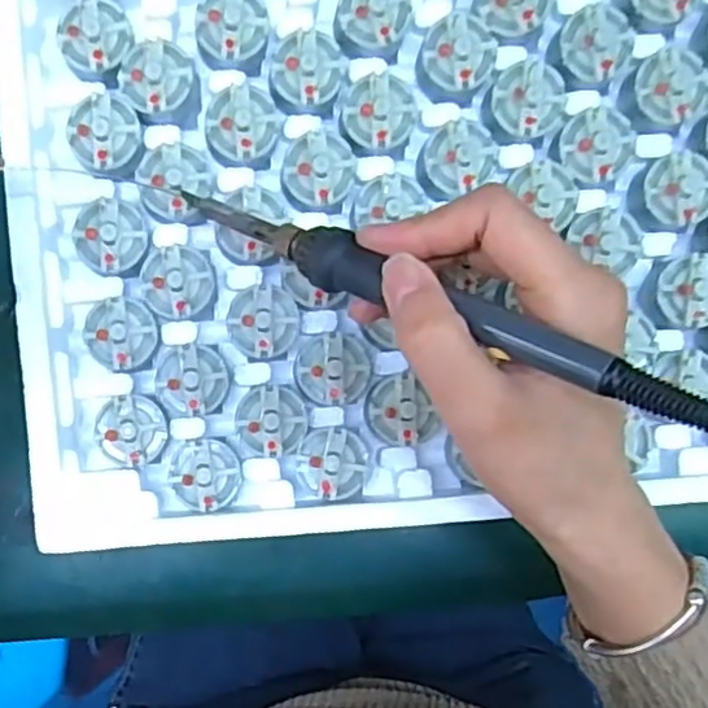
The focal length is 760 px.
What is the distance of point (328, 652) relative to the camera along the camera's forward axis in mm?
500

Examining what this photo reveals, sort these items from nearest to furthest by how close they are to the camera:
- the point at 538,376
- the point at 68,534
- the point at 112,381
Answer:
the point at 538,376 → the point at 68,534 → the point at 112,381

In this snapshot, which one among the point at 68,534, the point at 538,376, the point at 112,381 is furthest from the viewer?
the point at 112,381

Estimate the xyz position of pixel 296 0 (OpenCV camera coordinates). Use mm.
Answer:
(-27, -149, 343)

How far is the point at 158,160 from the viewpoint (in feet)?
1.07

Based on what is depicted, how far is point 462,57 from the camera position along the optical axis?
34.0 cm

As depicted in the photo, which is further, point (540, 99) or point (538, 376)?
point (540, 99)

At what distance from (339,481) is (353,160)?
13.8 centimetres

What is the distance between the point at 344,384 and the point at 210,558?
0.362 feet

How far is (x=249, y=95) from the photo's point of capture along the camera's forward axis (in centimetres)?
33.0

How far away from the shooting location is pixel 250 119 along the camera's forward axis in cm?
32.9

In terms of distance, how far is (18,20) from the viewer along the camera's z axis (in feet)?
1.04

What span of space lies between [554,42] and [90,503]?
0.927 feet

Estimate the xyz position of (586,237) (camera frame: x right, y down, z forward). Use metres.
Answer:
(0.096, -0.047, 0.341)

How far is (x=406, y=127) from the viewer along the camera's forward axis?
13.40 inches

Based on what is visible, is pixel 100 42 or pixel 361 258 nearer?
pixel 361 258

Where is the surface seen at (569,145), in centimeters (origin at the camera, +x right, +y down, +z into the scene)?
(8.8, -8.5, 34.5)

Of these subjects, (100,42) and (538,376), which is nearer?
(538,376)

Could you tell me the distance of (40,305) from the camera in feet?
1.01

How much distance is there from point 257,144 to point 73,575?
0.22m

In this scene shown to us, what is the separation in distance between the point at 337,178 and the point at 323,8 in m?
0.08

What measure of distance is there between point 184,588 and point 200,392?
0.344 feet

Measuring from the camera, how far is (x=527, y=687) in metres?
0.49
